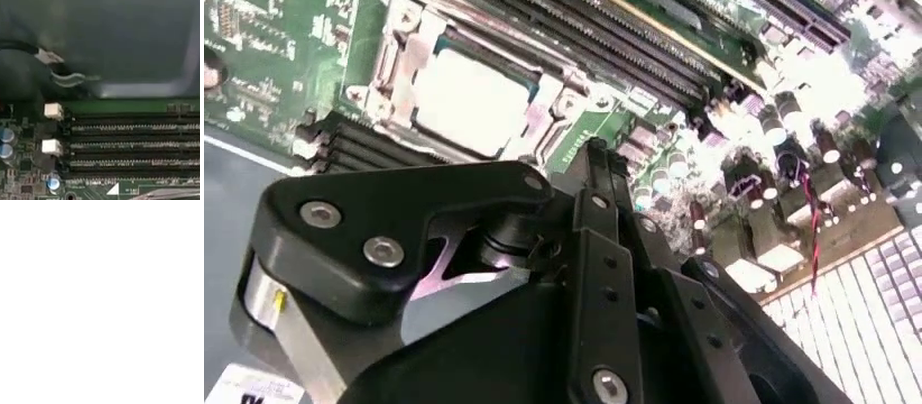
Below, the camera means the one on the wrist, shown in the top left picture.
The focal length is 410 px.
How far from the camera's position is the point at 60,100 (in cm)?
23.9

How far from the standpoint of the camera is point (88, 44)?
0.640 feet

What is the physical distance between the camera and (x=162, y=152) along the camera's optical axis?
0.220 meters

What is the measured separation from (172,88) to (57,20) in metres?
0.083

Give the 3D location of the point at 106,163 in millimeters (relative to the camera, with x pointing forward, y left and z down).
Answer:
(220, -4, 34)

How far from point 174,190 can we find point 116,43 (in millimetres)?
81

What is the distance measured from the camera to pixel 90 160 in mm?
221

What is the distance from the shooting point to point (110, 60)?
207 millimetres

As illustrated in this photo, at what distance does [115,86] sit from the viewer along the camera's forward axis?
23.3cm

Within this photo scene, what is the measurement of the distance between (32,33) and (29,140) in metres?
0.067

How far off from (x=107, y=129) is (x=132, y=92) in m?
0.027

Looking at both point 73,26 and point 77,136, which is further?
point 77,136

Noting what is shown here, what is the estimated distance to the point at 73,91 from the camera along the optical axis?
0.764 feet

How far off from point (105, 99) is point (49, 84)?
1.31 inches

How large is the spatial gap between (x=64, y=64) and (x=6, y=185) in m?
0.072

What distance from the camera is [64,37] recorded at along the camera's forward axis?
19.0cm

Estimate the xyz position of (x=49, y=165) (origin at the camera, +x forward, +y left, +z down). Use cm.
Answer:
(20.6, 2.5, 3.3)

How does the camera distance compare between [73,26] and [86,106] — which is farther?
[86,106]

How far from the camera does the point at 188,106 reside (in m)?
0.231

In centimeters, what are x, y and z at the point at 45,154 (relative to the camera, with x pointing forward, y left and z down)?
(21.0, 2.8, 2.8)
